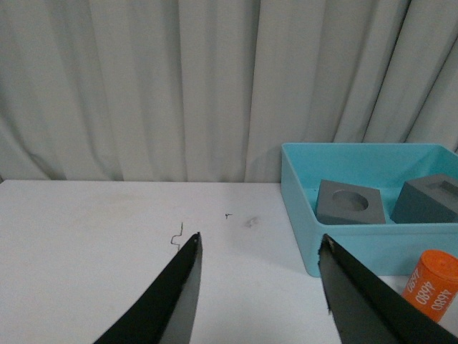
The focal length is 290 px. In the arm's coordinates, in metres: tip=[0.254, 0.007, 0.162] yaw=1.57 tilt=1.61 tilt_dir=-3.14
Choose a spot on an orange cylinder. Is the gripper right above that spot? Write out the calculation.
Orange cylinder: pixel (431, 287)
Going straight down, the gripper lands: below the picture
Gap right in the picture ≈ 0.225 m
Gap up in the picture ≈ 0.143 m
Picture right, in the arm's axes = (cos(yaw), sin(yaw)) = (cos(1.57), sin(1.57)) = (0.001, 1.000)
Picture up, in the arm's axes = (-sin(yaw), cos(yaw)) = (-1.000, 0.001)
Move = gap right * picture right + gap up * picture up = 0.225 * (0.001, 1.000) + 0.143 * (-1.000, 0.001) = (-0.143, 0.225) m
Goal = tip + move = (0.254, 0.007) + (-0.143, 0.225) = (0.111, 0.232) m
Distance to move = sqrt((-0.143)^2 + 0.225^2) = 0.267 m
Lined up (within 0.02 m)? 0.267 >= 0.02, so no
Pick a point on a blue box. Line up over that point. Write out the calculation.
Blue box: pixel (390, 247)
Going straight down, the gripper lands: below the picture
Gap right in the picture ≈ 0.206 m
Gap up in the picture ≈ 0.202 m
Picture right, in the arm's axes = (cos(yaw), sin(yaw)) = (cos(1.57), sin(1.57)) = (0.001, 1.000)
Picture up, in the arm's axes = (-sin(yaw), cos(yaw)) = (-1.000, 0.001)
Move = gap right * picture right + gap up * picture up = 0.206 * (0.001, 1.000) + 0.202 * (-1.000, 0.001) = (-0.202, 0.206) m
Goal = tip + move = (0.254, 0.007) + (-0.202, 0.206) = (0.052, 0.213) m
Distance to move = sqrt((-0.202)^2 + 0.206^2) = 0.289 m
Lined up before the move (within 0.02 m)? 0.289 >= 0.02, so no
